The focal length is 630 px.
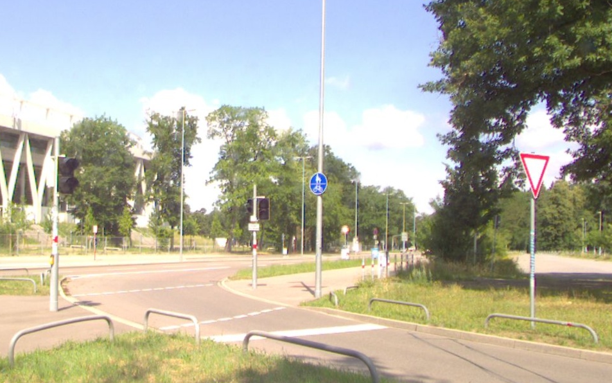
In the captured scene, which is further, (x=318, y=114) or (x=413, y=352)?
(x=318, y=114)

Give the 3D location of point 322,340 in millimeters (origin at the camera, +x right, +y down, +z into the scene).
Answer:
(240, 2304, 10260)

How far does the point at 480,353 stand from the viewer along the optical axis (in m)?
9.75

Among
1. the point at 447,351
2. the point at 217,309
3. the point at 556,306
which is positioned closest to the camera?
the point at 447,351

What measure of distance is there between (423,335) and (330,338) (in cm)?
207

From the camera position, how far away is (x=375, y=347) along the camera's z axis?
31.7ft

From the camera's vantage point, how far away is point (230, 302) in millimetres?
16347

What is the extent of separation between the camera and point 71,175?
12.3m

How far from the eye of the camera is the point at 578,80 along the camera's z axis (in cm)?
2013

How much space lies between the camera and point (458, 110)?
18928 millimetres

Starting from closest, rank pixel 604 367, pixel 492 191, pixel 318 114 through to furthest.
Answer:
pixel 604 367 < pixel 318 114 < pixel 492 191

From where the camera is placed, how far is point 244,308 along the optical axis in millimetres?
15038

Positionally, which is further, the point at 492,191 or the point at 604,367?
the point at 492,191

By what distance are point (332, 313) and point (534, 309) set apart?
4.91 m

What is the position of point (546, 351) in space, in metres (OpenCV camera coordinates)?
(3.55, 2.34, 10.26)

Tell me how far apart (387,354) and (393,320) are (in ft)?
12.2

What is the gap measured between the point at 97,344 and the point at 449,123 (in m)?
14.2

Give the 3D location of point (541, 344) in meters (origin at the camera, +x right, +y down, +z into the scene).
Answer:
(3.57, 2.30, 10.54)

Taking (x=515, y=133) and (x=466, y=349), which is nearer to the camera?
(x=466, y=349)

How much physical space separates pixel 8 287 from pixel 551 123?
23317 mm

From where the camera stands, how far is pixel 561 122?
29.1m

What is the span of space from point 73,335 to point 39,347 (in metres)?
1.27

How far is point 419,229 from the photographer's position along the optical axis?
37532 millimetres
